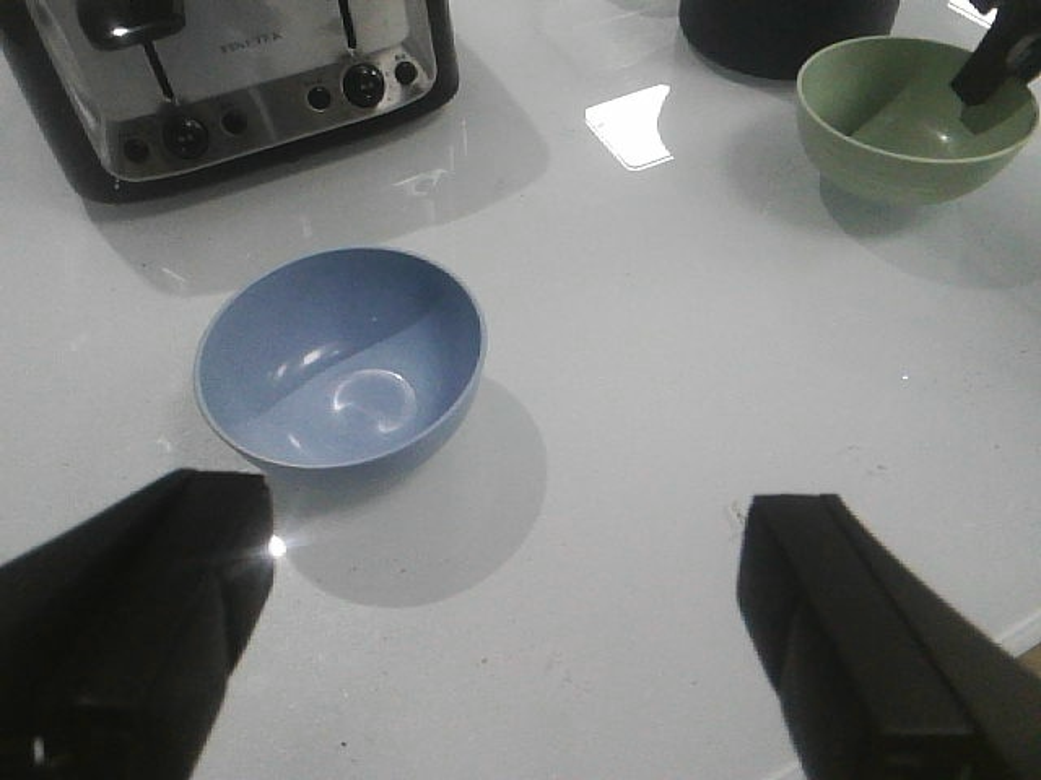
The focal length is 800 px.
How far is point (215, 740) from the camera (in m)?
0.319
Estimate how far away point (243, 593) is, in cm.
9.6
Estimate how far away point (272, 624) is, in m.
0.348
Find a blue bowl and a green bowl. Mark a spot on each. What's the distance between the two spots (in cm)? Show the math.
Blue bowl: pixel (342, 364), depth ≈ 42.8 cm
Green bowl: pixel (887, 130), depth ≈ 54.0 cm
Gap in the image plane ≈ 37.6 cm
Depth gap = 54.0 - 42.8 = 11.2 cm
Distance = √(gap in the image plane² + depth gap²) = √(37.6² + 11.2²) = 39.2 cm
